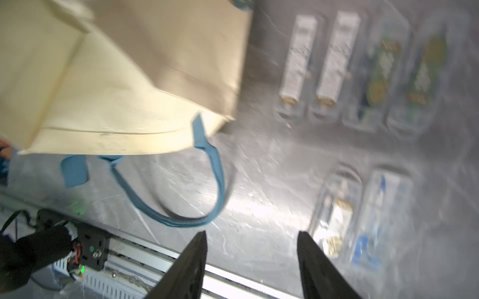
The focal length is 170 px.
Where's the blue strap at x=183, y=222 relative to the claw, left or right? left
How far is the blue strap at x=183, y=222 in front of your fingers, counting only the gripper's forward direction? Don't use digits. fourteen centimetres
